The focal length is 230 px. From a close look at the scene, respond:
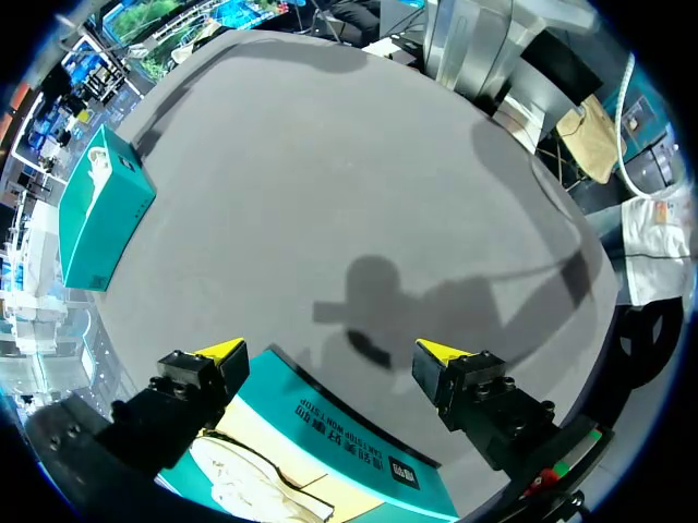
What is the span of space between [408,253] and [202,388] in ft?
0.986

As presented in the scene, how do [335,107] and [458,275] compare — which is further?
[335,107]

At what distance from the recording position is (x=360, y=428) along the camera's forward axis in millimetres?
266

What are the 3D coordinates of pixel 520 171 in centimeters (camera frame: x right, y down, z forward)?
(35.2, -17.7, 32.9)

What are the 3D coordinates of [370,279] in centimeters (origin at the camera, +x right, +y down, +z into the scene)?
(3.8, 2.5, 31.7)

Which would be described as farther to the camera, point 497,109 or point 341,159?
point 497,109

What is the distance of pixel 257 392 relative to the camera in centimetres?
19.6

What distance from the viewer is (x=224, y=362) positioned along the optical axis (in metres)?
0.081

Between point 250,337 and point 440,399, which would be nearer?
point 440,399

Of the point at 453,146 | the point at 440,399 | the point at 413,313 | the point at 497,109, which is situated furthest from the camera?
the point at 497,109

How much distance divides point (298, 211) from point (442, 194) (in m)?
0.226

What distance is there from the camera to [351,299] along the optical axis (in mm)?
314

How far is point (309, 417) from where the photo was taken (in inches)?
8.46

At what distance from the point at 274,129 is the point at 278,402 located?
0.434 meters

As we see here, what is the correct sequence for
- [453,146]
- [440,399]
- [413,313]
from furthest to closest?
[453,146], [413,313], [440,399]

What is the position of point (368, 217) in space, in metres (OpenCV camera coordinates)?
(0.037, -0.064, 0.331)

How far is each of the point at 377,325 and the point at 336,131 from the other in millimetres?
325

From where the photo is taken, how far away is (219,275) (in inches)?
13.03

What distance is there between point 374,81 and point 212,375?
538 millimetres

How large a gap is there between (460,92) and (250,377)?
0.957m

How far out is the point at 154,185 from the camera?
374 millimetres

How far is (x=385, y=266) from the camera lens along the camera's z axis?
31.9 centimetres

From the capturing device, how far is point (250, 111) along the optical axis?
0.382 m
